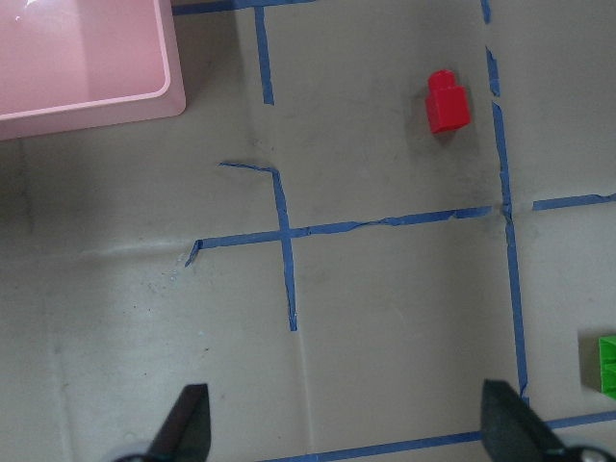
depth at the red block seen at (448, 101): 43.8 centimetres
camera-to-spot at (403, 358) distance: 47.8 centimetres
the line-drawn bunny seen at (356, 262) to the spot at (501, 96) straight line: no line-drawn bunny in this image
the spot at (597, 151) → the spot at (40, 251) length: 59.5 centimetres
